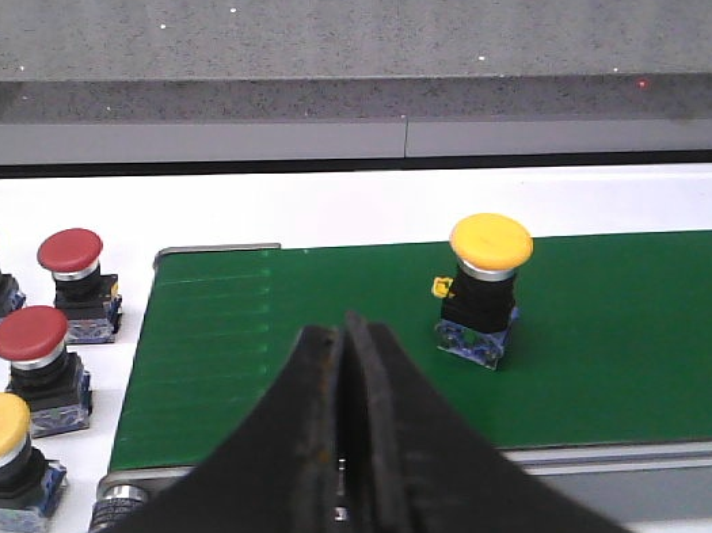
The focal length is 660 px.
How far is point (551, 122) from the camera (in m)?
0.593
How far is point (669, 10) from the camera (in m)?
0.663
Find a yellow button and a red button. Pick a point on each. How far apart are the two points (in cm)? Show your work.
Yellow button: pixel (491, 242), depth ≈ 31.4 cm
Red button: pixel (30, 332), depth ≈ 35.7 cm
Gap in the image plane ≈ 24.2 cm
Depth gap = 35.7 − 31.4 = 4.3 cm
Distance = √(gap in the image plane² + depth gap²) = √(24.2² + 4.3²) = 24.6 cm
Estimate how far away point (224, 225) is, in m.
0.549
